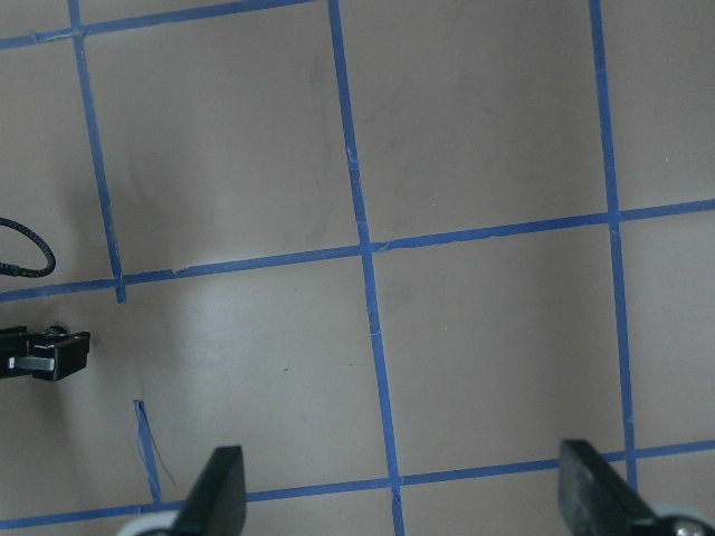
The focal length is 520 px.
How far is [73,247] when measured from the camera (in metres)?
0.512

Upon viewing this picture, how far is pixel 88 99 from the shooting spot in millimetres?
492

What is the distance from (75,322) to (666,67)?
0.620 meters

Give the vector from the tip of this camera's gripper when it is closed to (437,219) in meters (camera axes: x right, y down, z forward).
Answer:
(0.064, -0.106, 0.340)

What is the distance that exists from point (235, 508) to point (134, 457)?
1.547ft

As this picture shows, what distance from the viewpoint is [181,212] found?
505mm

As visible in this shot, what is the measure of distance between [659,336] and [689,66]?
0.257 m

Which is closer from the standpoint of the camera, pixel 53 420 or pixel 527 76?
pixel 527 76

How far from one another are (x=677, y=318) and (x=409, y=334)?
0.264 meters

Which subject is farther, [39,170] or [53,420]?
[53,420]

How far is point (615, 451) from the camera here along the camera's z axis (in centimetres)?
52.8

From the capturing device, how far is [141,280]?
51.5 centimetres

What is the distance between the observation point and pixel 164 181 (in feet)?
1.644

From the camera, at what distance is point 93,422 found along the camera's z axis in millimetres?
536

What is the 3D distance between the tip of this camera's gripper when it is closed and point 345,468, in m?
0.406

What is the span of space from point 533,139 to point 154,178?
1.192ft

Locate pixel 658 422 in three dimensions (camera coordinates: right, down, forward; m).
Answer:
(0.304, 0.155, 0.523)

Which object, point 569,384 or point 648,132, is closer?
point 648,132

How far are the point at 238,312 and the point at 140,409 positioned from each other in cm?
14.7

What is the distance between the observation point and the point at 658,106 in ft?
1.580

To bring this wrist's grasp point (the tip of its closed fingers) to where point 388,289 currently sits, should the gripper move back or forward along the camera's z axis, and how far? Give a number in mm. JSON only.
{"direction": "forward", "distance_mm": 351}

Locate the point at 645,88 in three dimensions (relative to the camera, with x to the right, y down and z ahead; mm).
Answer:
(266, -168, 480)

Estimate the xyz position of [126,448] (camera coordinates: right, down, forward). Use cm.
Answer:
(-24.1, 18.6, 53.9)

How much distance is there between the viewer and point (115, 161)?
49.9cm

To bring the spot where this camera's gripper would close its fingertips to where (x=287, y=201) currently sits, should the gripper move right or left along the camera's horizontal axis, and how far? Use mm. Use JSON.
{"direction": "left", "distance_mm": 81}
